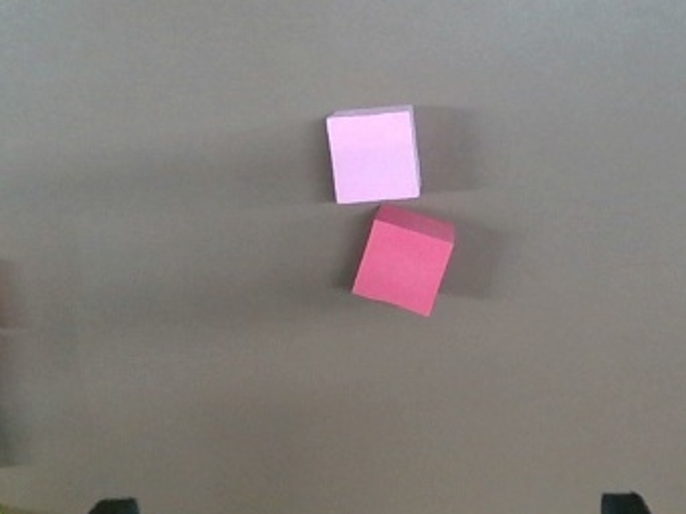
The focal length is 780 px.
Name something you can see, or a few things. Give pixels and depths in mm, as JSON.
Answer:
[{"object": "pink block", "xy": [374, 156], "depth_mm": 543}, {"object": "red block", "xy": [404, 259], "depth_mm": 567}]

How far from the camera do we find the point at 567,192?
59.2cm

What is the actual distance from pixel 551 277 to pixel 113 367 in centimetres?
37.7

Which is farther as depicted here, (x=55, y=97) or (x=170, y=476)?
(x=170, y=476)

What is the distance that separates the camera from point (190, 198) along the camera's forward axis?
638 millimetres

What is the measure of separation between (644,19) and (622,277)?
0.655 ft

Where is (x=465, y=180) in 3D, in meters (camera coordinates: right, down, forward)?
(0.096, -0.060, 0.601)

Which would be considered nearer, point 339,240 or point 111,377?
point 339,240

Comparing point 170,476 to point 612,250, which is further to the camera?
point 170,476

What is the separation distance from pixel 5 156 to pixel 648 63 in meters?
0.51

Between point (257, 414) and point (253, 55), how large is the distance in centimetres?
30.0

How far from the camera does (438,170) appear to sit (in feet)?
1.97

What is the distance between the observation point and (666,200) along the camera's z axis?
581 mm

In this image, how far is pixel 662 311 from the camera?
60.6 cm

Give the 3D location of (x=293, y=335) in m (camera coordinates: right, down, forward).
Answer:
(-0.039, 0.065, 0.659)

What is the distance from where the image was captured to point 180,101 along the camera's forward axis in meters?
0.62

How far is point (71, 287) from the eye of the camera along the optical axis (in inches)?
26.61

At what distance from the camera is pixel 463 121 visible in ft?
1.93
